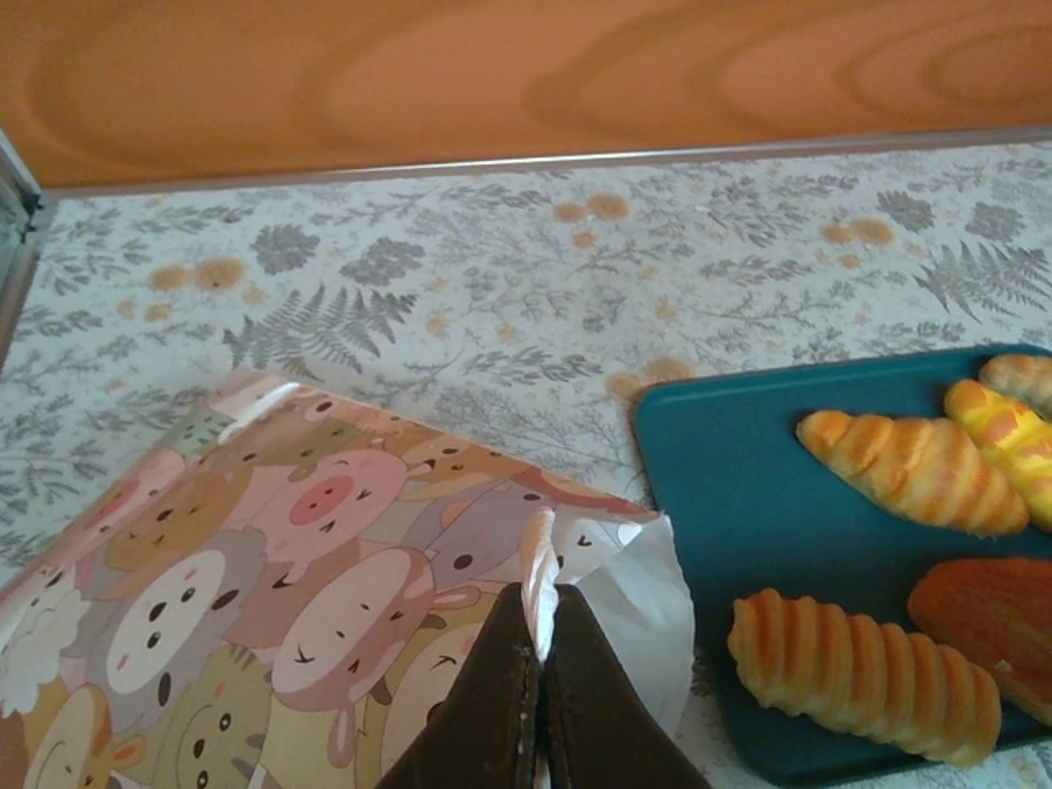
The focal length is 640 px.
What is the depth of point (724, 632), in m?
0.39
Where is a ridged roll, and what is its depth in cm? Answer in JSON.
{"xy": [863, 674], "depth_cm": 34.5}
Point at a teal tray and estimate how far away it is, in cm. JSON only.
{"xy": [740, 493], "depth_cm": 44.8}
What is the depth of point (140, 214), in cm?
57.2
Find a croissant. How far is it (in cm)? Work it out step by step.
Position in the image: (913, 469)
Endpoints: (905, 520), (924, 418)
Size in pixels = sqrt((924 - 905)^2 + (520 - 418)^2) = 104 px
Actual size: about 7.0 cm
Distance = focal length * actual size / size in pixels = 640 * 7.0 / 104 = 43.1 cm
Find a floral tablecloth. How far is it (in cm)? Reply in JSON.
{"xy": [493, 280], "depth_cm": 55.6}
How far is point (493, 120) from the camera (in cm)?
64.2
